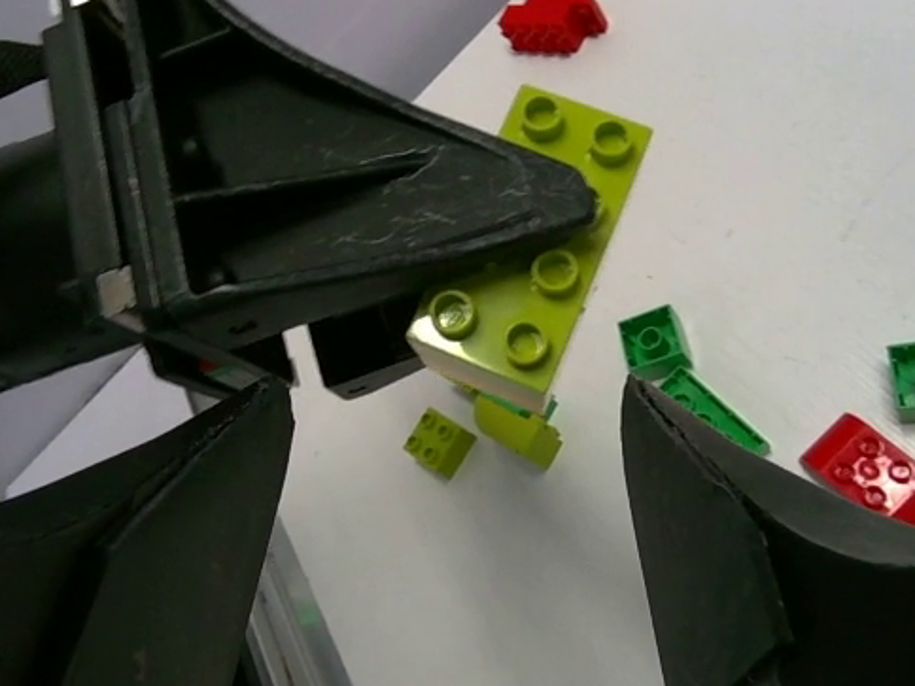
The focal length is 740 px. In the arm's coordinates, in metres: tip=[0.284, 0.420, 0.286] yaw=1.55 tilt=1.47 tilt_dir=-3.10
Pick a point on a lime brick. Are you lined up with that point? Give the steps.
Lime brick: pixel (496, 327)
Going straight down, the gripper lands at: (755, 617)
Error right in the picture ≈ 0.010 m, ignoring height (the point only appears left of the landing spot because of the viewpoint)
Error up in the picture ≈ 0.013 m
Picture right, in the arm's axes = (cos(yaw), sin(yaw)) = (cos(1.55), sin(1.55)) = (0.021, 1.000)
Picture up, in the arm's axes = (-sin(yaw), cos(yaw)) = (-1.000, 0.021)
Move = error right * picture right + error up * picture up = 0.010 * (0.021, 1.000) + 0.013 * (-1.000, 0.021) = (-0.013, 0.010) m
Target = tip + move = (0.284, 0.420) + (-0.013, 0.010) = (0.271, 0.430) m
Distance to move = sqrt((-0.013)^2 + 0.010^2) = 0.016 m
Lined up (within 0.02 m)? 0.016 < 0.02, so yes
